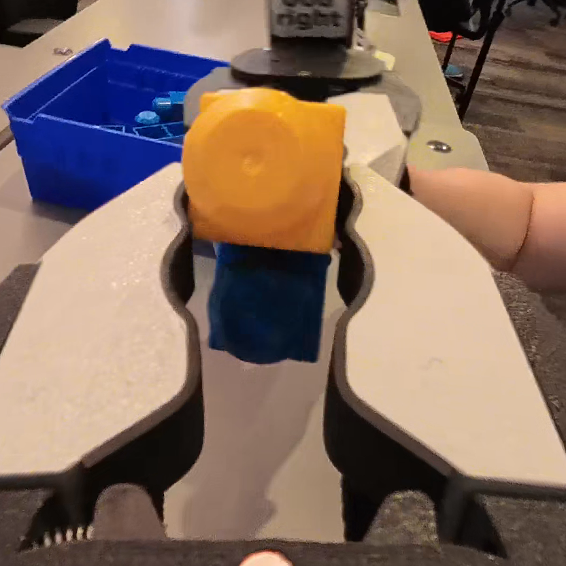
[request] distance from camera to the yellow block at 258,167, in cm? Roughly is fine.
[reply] It's roughly 10 cm from the lens.
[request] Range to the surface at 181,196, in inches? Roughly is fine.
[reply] The depth is 4 in.
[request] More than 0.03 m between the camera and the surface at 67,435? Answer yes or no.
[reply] Yes.
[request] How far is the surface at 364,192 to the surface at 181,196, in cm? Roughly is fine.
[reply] 4 cm
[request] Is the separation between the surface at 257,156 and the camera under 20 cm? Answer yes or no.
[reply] Yes.
